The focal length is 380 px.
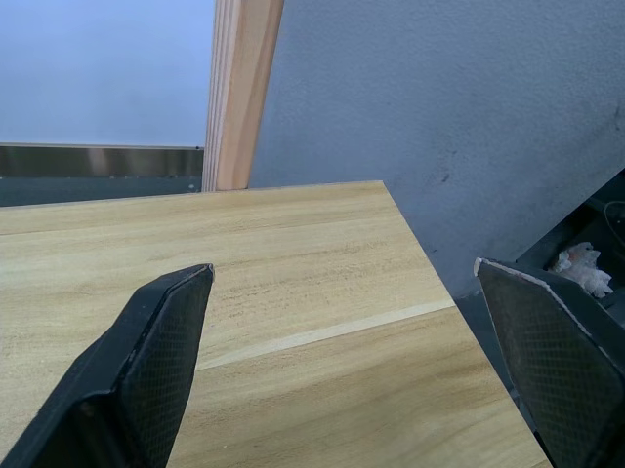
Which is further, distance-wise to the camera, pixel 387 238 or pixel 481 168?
pixel 481 168

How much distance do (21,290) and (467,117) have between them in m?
0.53

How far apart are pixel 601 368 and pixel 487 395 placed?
13.6 cm

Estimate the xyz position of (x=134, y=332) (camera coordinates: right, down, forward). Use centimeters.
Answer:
(-3.2, 1.8, 6.7)

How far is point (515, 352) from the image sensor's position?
8.8 centimetres

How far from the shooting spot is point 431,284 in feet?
0.71

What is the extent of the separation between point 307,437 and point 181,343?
92 mm

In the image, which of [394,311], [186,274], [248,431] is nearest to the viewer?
[186,274]

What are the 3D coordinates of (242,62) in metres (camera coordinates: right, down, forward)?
(-0.036, -0.088, 0.197)

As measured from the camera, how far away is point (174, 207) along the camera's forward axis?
214 mm

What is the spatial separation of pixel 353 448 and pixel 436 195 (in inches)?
22.04

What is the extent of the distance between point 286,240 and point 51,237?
0.12 m

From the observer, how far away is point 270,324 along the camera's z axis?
6.95 inches

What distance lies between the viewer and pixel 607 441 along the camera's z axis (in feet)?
0.20

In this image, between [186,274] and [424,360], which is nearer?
[186,274]

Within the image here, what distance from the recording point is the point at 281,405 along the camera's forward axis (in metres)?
0.15

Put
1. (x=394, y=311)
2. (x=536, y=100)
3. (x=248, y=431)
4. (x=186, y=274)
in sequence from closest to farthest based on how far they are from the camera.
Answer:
(x=186, y=274), (x=248, y=431), (x=394, y=311), (x=536, y=100)

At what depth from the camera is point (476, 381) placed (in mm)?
184

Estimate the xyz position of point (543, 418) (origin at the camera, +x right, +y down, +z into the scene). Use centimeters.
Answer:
(4.7, 3.8, 7.6)

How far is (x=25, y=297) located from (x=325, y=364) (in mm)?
133

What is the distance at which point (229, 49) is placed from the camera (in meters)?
0.19

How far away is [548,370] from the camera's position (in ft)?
0.25

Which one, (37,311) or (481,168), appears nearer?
(37,311)
